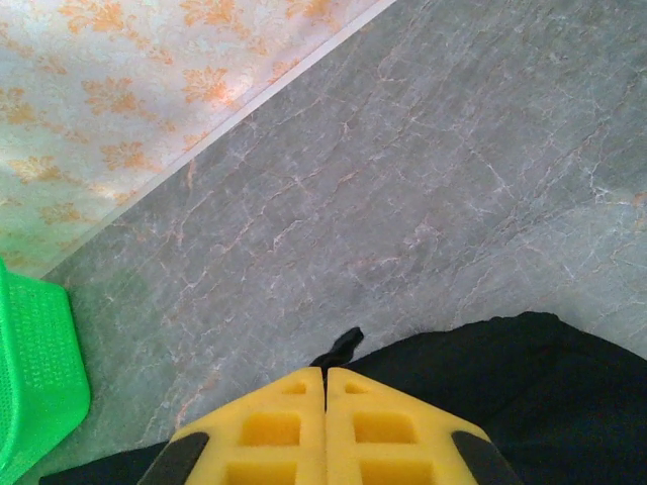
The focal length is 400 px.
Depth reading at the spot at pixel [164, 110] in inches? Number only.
17

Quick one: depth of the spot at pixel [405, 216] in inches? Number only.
13

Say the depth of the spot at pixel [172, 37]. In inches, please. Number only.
14

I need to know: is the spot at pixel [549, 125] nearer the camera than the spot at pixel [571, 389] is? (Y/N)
N

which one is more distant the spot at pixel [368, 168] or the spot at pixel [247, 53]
spot at pixel [247, 53]

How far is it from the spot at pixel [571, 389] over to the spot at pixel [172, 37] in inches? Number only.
17

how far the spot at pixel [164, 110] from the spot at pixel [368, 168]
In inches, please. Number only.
10

